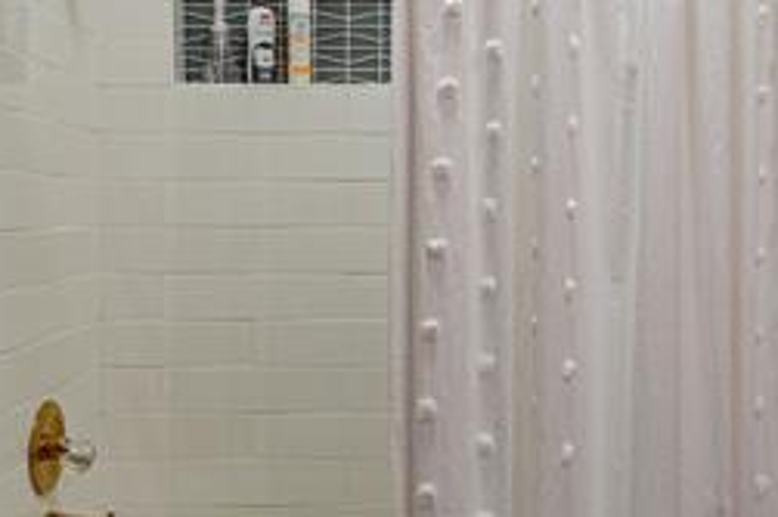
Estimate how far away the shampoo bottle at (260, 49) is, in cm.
269.3
